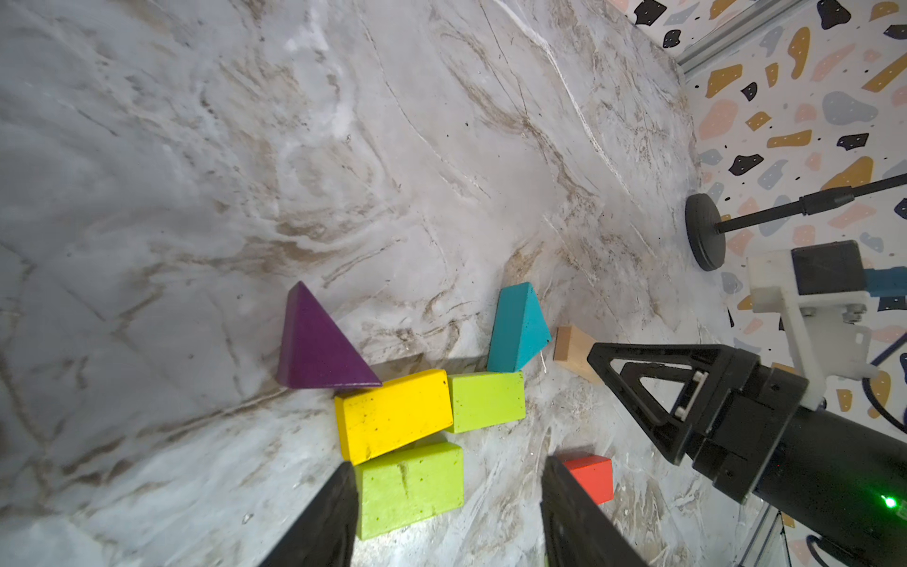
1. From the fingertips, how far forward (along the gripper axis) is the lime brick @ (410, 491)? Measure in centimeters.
4.1 cm.
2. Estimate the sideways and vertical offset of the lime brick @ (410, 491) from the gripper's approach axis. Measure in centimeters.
Left: 2.0 cm; down: 7.0 cm.
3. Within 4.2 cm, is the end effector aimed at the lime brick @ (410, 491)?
No
